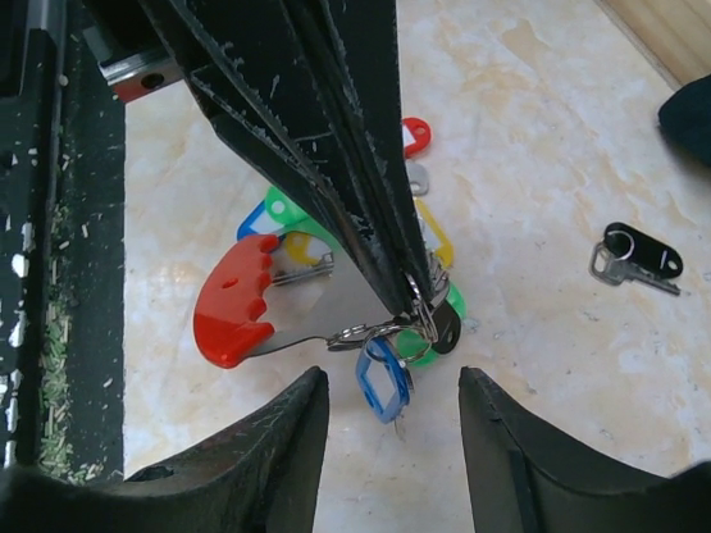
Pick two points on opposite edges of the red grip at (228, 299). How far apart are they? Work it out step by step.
Actual size ≈ 2.6 cm
Opposite edges: (197, 298), (262, 302)
Apparent size = √((262 − 197)² + (302 − 298)²) = 65 px
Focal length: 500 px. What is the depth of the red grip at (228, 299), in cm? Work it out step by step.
Distance = focal length × actual size / apparent size = 500 × 2.6 / 65 = 20.0 cm
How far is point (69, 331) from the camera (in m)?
0.24
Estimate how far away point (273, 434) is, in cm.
9.3
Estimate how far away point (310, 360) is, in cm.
23.7
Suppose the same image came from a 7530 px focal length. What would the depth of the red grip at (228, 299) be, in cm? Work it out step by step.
Distance = focal length × actual size / apparent size = 7530 × 2.6 / 65 = 301.2 cm
